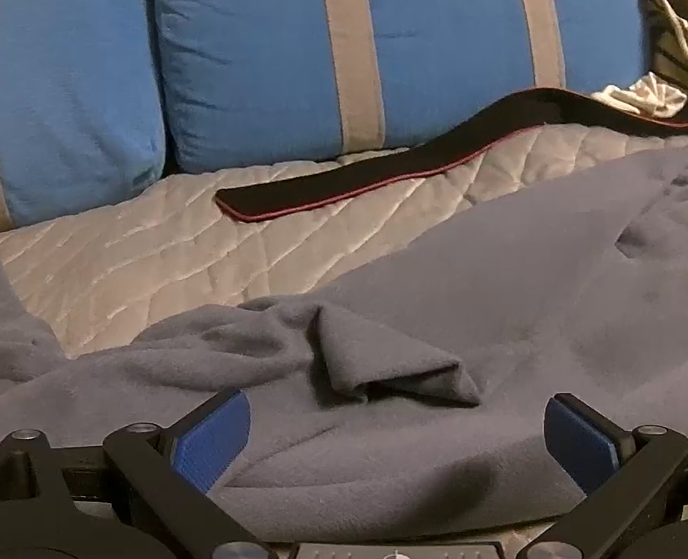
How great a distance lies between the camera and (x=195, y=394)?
219mm

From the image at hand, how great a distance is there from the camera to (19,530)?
0.06 metres

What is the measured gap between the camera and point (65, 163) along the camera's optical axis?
17.95 inches

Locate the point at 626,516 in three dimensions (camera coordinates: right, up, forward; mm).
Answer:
(38, -33, 61)

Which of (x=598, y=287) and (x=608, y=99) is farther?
(x=608, y=99)

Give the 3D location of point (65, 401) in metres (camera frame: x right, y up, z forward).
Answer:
(-0.117, -0.050, 0.197)

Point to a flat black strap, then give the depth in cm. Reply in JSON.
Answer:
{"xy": [400, 166], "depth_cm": 47.8}

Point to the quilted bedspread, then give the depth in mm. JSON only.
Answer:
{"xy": [114, 259], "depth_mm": 374}

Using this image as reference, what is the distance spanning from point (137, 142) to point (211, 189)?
9.3 centimetres

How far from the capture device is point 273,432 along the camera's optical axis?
21.3 centimetres

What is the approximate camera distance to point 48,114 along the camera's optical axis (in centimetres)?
43.7

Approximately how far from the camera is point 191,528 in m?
0.07

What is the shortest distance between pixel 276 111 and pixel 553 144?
0.874 ft

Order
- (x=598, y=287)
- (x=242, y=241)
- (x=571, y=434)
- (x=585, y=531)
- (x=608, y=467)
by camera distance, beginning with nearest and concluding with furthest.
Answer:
(x=585, y=531)
(x=608, y=467)
(x=571, y=434)
(x=598, y=287)
(x=242, y=241)

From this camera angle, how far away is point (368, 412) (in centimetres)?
22.5

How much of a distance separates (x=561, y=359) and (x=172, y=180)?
1.314 feet

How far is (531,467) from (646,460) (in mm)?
104

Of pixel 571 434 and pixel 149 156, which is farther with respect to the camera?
pixel 149 156

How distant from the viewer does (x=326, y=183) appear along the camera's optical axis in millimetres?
465
